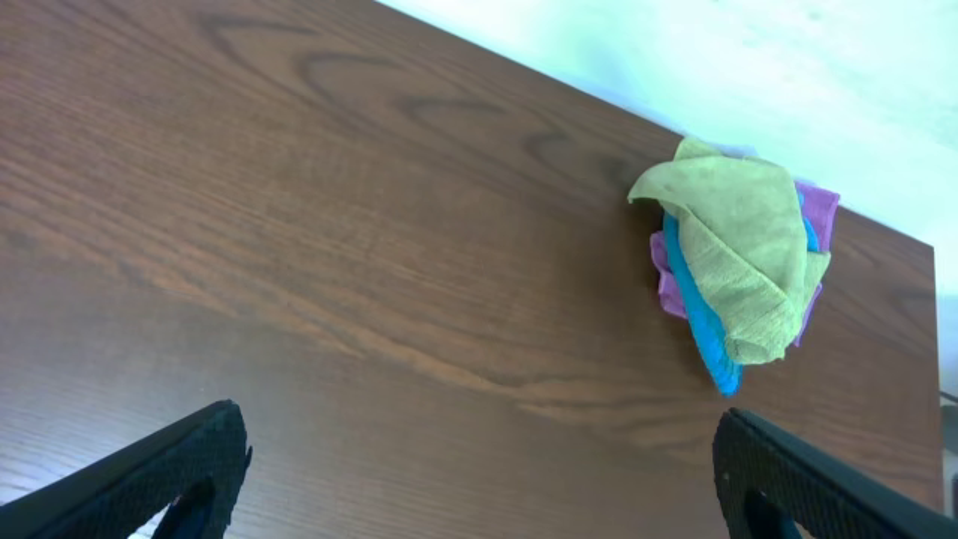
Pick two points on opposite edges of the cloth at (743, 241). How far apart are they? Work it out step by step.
Actual size: about 23.3 cm
Edge pixels: (681, 143), (800, 329)
Size in the image = sqrt((800 - 681)^2 + (329 - 143)^2) = 221 px
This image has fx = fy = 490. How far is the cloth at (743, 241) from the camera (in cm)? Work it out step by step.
Distance from the camera = focal length * actual size / size in the image = 490 * 23.3 / 221 = 51.7 cm
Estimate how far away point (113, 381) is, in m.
0.363
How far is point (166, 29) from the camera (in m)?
0.444
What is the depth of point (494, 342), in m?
0.445
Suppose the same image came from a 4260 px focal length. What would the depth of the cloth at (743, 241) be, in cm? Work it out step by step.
Distance from the camera = focal length * actual size / size in the image = 4260 * 23.3 / 221 = 449.1 cm
